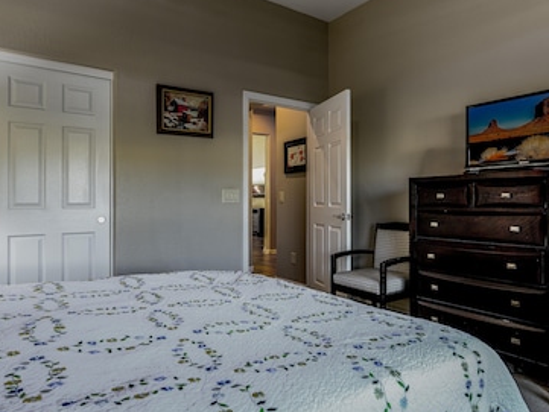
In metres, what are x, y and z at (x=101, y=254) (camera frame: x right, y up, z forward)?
(-1.37, -0.38, 3.19)

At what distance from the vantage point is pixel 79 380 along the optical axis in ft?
3.09

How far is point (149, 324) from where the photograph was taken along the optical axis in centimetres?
136

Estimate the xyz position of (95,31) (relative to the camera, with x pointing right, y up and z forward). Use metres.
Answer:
(-1.42, 1.39, 3.12)

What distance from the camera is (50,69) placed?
2.97 metres

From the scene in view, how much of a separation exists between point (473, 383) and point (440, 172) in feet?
8.01

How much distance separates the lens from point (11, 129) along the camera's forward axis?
2847mm

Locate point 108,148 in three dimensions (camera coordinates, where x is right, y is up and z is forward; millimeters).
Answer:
(-1337, 473, 3223)

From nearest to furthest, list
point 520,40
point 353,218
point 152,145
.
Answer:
point 520,40 → point 152,145 → point 353,218

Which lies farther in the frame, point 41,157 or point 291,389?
point 41,157

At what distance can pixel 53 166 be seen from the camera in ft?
9.89

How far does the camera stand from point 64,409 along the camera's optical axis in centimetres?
81

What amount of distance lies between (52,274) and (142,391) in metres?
2.52

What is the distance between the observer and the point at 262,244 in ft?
30.4

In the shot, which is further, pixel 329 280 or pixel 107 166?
pixel 329 280

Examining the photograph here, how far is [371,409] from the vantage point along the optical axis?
0.96 meters

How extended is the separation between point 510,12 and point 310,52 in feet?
6.65

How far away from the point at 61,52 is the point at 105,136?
0.68 metres

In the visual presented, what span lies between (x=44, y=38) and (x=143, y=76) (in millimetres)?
738

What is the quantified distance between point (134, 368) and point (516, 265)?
7.26 ft

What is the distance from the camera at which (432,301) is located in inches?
110

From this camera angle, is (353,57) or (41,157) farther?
(353,57)

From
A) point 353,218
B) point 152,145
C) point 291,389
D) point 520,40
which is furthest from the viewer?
point 353,218
